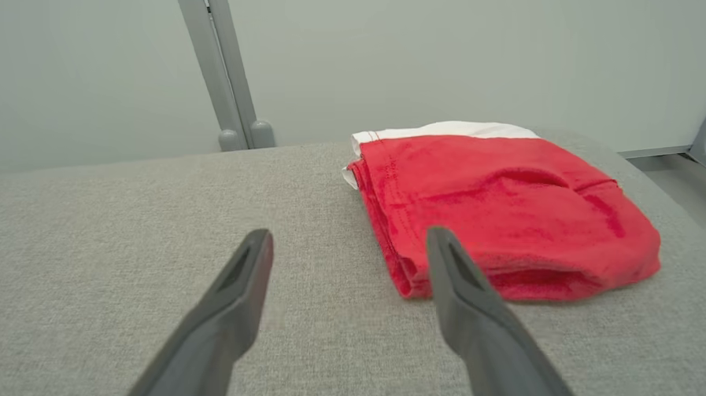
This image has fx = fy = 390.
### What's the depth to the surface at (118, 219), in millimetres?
300

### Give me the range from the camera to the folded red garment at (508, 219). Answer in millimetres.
227

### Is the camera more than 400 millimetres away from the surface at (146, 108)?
Yes

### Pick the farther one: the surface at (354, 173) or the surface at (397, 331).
surface at (354, 173)

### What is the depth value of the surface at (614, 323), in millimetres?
212

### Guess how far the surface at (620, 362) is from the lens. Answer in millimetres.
193

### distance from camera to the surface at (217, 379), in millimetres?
69

